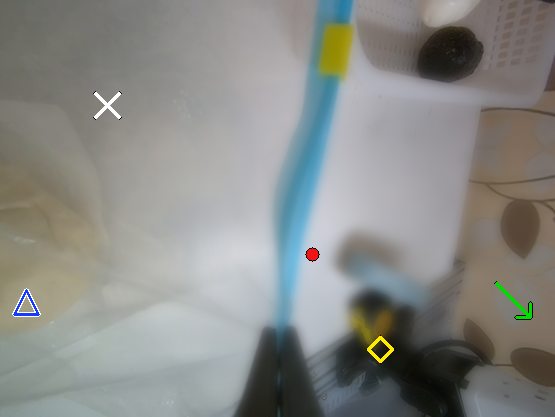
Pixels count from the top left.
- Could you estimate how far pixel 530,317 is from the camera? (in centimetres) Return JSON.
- {"value_cm": 46.7}
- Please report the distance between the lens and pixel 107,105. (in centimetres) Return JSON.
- {"value_cm": 16.7}
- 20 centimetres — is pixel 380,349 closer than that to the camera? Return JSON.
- {"value": false}
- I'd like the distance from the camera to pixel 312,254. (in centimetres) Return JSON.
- {"value_cm": 29.8}
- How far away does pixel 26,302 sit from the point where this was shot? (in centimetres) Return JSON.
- {"value_cm": 16.9}
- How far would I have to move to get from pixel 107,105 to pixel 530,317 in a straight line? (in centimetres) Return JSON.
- {"value_cm": 75.9}
